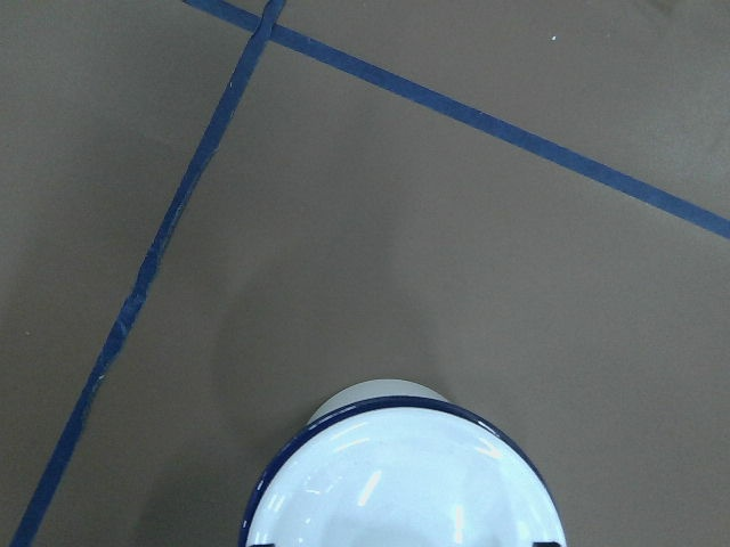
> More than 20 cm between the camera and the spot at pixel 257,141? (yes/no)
Yes
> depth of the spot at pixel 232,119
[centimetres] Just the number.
28.6
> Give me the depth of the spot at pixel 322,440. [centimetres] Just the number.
18.0
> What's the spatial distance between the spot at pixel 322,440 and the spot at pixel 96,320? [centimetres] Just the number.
16.5
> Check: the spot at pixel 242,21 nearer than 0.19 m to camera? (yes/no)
No
